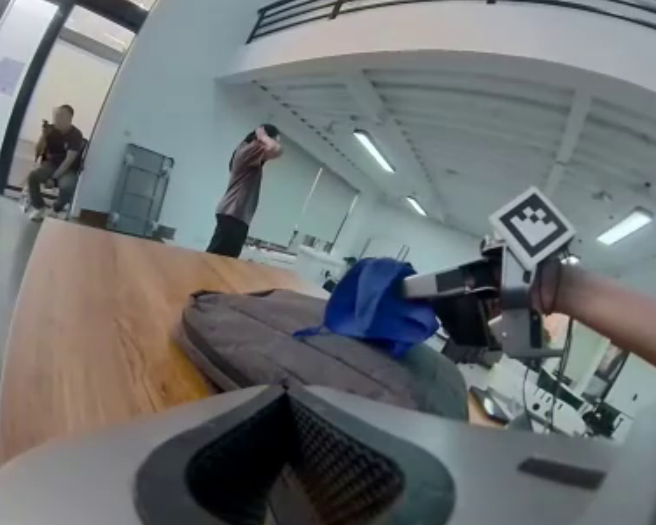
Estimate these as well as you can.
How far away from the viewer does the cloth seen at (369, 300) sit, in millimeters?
293mm.
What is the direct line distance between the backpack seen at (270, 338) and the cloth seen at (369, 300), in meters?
0.118m.
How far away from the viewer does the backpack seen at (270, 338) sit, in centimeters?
28.3cm.
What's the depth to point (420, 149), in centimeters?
358.9cm.
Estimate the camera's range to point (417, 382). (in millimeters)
252mm.
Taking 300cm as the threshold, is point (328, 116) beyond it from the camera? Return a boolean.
True
